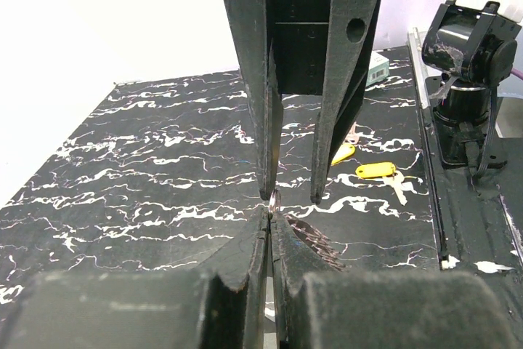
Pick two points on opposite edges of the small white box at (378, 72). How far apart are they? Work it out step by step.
Real size ≈ 4.5 cm
Endpoints: (377, 82), (381, 55)
Apparent size = √((381 − 377)² + (82 − 55)²) = 27 px
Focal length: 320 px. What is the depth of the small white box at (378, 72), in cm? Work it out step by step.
Distance from the camera = focal length × real size ÷ apparent size = 320 × 4.5 ÷ 27 = 53.3 cm
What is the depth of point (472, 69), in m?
0.34
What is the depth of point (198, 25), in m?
0.70
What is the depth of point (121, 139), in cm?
62.2
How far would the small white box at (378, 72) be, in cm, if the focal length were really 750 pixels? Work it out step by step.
Distance from the camera = focal length × real size ÷ apparent size = 750 × 4.5 ÷ 27 = 125.0 cm
